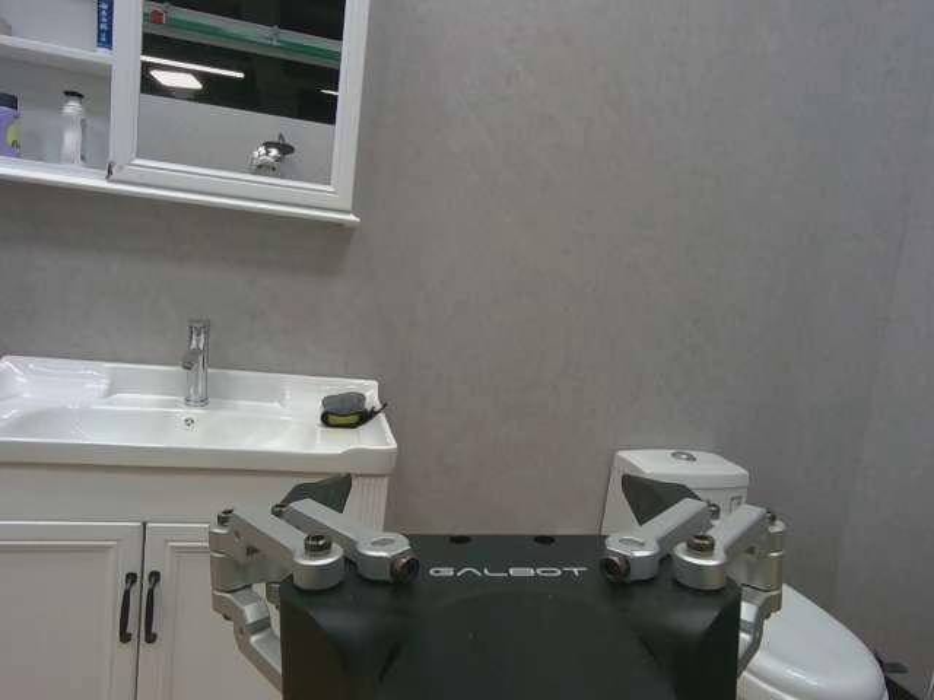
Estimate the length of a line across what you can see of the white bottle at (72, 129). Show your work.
Real size: about 14.2 cm
Edges: (72, 91), (72, 164)
Size in pixels = 164 - 91 = 73 px
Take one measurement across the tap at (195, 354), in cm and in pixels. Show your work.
Real size: about 19.5 cm
Edges: (194, 406), (196, 318)
Size in pixels = sqrt((196 - 194)^2 + (406 - 318)^2) = 88 px
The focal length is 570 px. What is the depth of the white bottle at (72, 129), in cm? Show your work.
Distance = focal length * real size / size in pixels = 570 * 14.2 / 73 = 110.9 cm
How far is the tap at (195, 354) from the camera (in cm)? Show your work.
Distance = focal length * real size / size in pixels = 570 * 19.5 / 88 = 126.3 cm
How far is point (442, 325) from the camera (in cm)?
142.8
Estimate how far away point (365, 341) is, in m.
1.389
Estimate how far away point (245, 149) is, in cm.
119.9
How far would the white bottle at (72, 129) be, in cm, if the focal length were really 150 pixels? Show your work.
Distance = focal length * real size / size in pixels = 150 * 14.2 / 73 = 29.2 cm
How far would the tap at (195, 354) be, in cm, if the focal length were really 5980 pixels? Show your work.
Distance = focal length * real size / size in pixels = 5980 * 19.5 / 88 = 1325.1 cm
